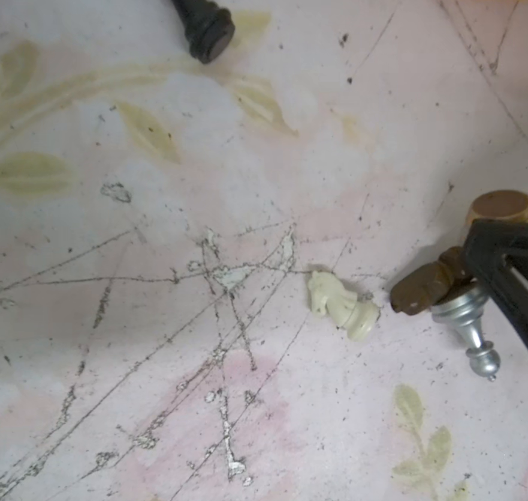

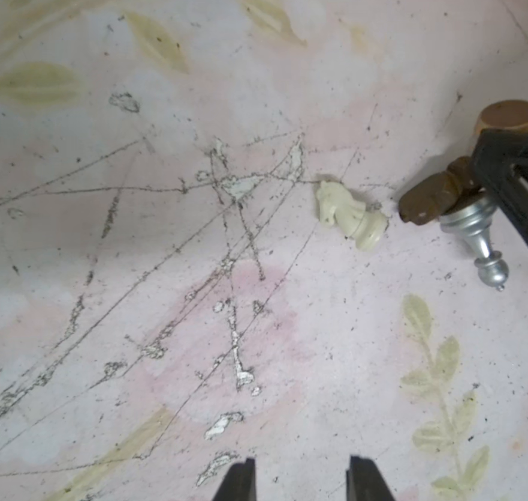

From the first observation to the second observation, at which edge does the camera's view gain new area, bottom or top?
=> Bottom.
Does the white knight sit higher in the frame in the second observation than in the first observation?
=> Yes.
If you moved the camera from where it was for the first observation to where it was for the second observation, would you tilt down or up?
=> Down.
